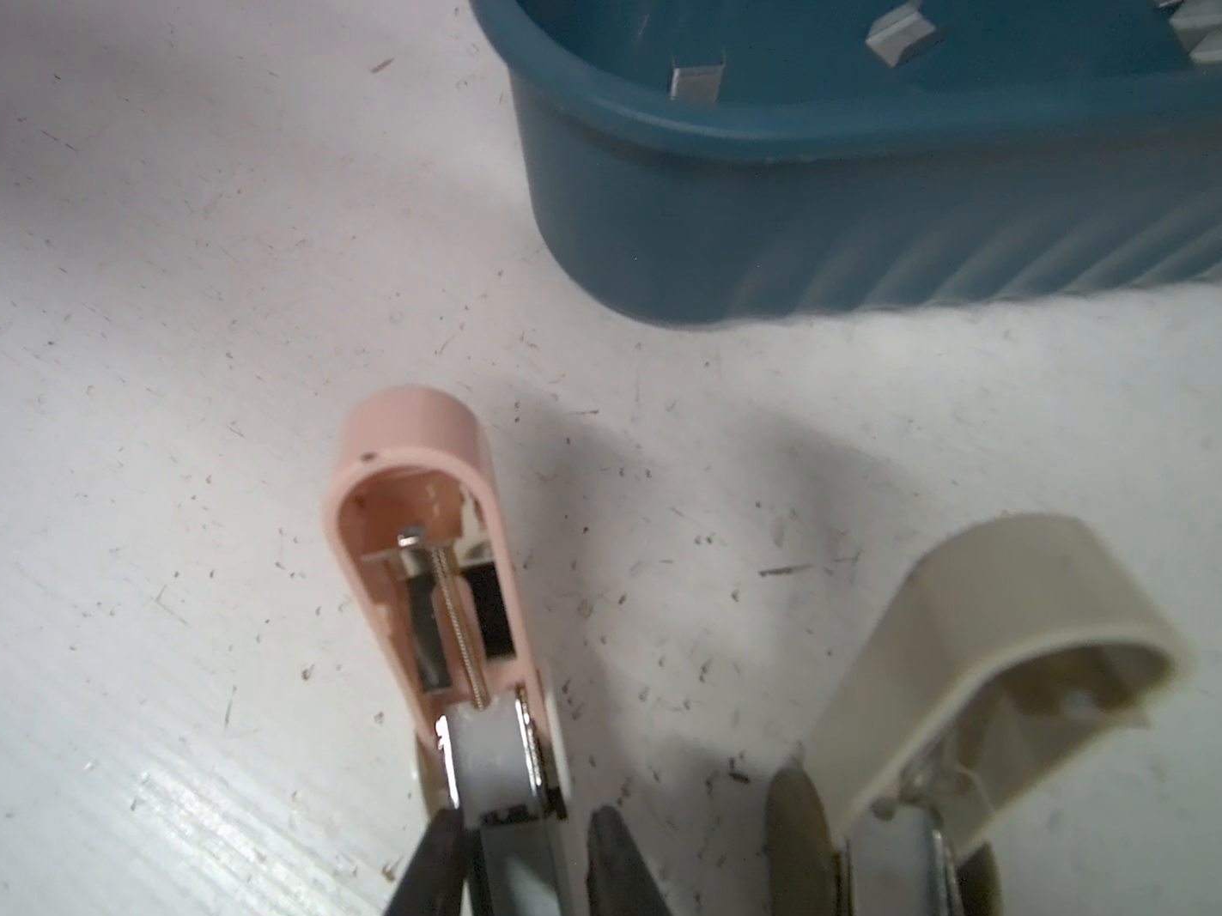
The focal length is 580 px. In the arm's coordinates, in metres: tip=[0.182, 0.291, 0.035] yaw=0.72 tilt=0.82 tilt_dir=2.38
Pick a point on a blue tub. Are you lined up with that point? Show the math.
Blue tub: pixel (1046, 159)
Where the gripper would land if lowered vertically: (523, 830)
Gap right in the image ~ 0.087 m
Gap up in the image ~ 0.094 m
Image right, in the arm's axes = (cos(yaw), sin(yaw)) = (cos(0.72), sin(0.72)) = (0.752, 0.659)
Image up, in the arm's axes = (-sin(yaw), cos(yaw)) = (-0.659, 0.752)
Move = gap right * image right + gap up * image up = 0.087 * (0.752, 0.659) + 0.094 * (-0.659, 0.752) = (0.003, 0.128) m
Target = tip + move = (0.182, 0.291) + (0.003, 0.128) = (0.185, 0.419) m
Distance to move = sqrt(0.003**2 + 0.128**2) = 0.128 m
Lined up (within 0.02 m)? 0.128 >= 0.02, so no
